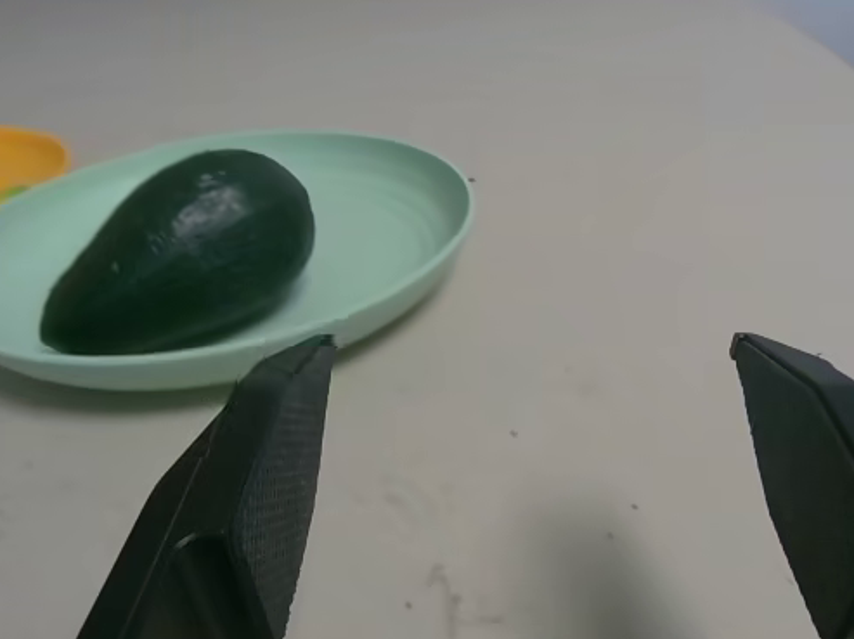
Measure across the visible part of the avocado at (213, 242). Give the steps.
Physical span ≈ 8.6 cm
Opposite edges: (43, 321), (307, 199)
Span in pixels = √((307 − 43)² + (321 − 199)²) = 291 px
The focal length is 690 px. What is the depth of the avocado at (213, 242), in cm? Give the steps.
Distance from the camera = focal length × physical span ÷ span in pixels = 690 × 8.6 ÷ 291 = 20.4 cm
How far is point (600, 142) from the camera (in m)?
0.38
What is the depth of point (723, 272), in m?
0.28
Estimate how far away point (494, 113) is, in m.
0.41
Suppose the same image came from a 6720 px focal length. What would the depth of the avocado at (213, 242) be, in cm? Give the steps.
Distance from the camera = focal length × physical span ÷ span in pixels = 6720 × 8.6 ÷ 291 = 198.6 cm
